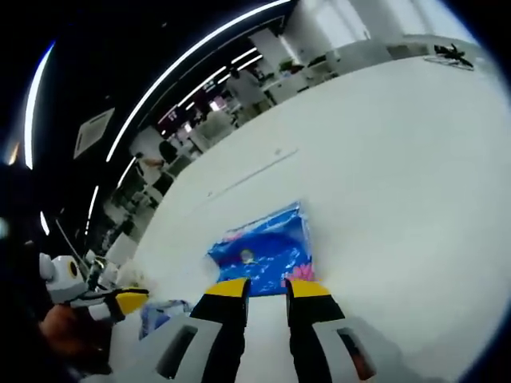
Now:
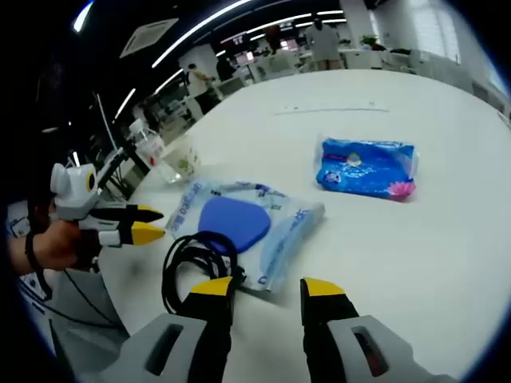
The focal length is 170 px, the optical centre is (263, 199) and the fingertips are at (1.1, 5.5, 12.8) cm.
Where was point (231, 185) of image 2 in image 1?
[166, 304]
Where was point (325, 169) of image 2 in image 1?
[223, 276]
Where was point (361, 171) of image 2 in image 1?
[258, 266]
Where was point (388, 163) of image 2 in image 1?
[283, 244]
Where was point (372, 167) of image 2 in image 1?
[268, 256]
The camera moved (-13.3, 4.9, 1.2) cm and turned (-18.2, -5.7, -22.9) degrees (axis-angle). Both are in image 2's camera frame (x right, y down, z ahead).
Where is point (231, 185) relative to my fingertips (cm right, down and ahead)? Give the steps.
In image 1: (166, 304)
Lens distortion: too large to triangulate
Depth by eye ~ 25.2 cm
Right of the camera = (x - centre x) * depth / focal length = (231 - 263) * 25.2 / 170 = -4.7 cm
Down from the camera = (y - centre y) * depth / focal length = (185 - 199) * 25.2 / 170 = -2.1 cm
From the fingertips = (right, down, depth) - fingertips = (-4.7, -2.1, 25.2) - (1.1, 5.5, 12.8) = (-5.8, -7.6, 12.4) cm
Would closing now pinch that exact spot? no
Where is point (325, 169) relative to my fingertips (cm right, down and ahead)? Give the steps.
In image 1: (223, 276)
Lens distortion: too large to triangulate
Depth by eye ~ 20.9 cm
Right of the camera ~ 8.1 cm
Down from the camera ~ -4.0 cm
From the fingertips = (right, down, depth) - fingertips = (8.1, -4.0, 20.9) - (1.1, 5.5, 12.8) = (7.0, -9.5, 8.1) cm
Would closing now pinch that exact spot? no
